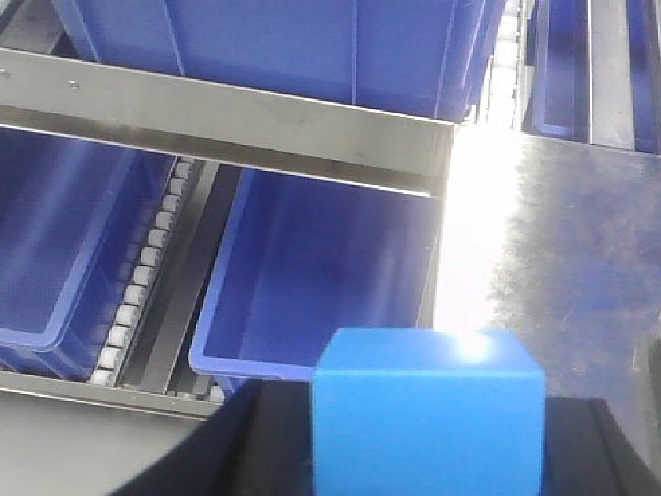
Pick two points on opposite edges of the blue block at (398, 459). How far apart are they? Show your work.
True span: about 3.3 cm
Opposite edges: (313, 459), (542, 459)
Span in the image = 542 - 313 = 229 px
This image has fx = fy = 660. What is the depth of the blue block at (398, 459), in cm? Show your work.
Distance = focal length * true span / span in the image = 660 * 3.3 / 229 = 9.5 cm
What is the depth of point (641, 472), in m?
0.10
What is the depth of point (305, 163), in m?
0.59
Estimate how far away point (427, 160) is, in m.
0.56
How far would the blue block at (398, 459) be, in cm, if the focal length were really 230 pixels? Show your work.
Distance = focal length * true span / span in the image = 230 * 3.3 / 229 = 3.3 cm
